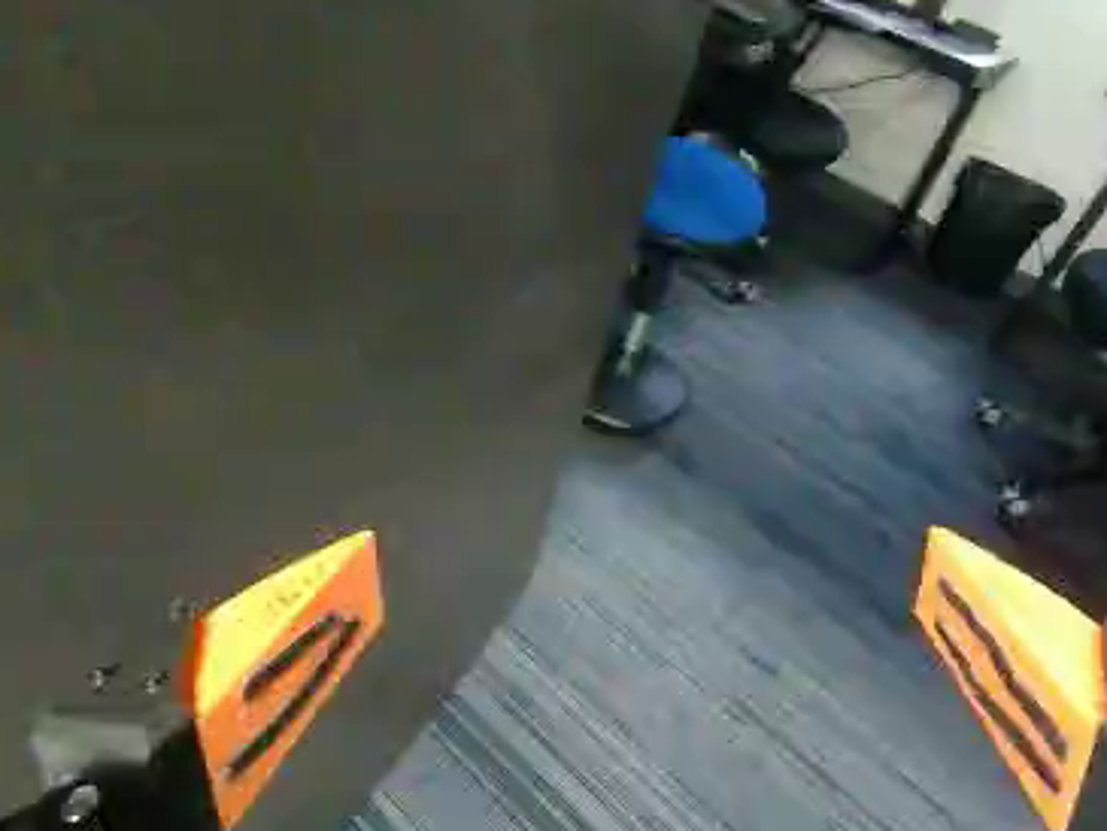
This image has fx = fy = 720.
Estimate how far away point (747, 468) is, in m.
1.60
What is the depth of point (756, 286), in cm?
226.0
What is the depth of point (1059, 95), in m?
2.48
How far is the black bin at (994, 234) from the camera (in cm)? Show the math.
Actual span ≈ 29.8 cm
Edge pixels: (944, 213), (1025, 248)
Apparent span = √((1025 - 944)² + (248 - 213)²) = 88 px
Distance = focal length × actual span / apparent span = 720 × 29.8 / 88 = 243.8 cm
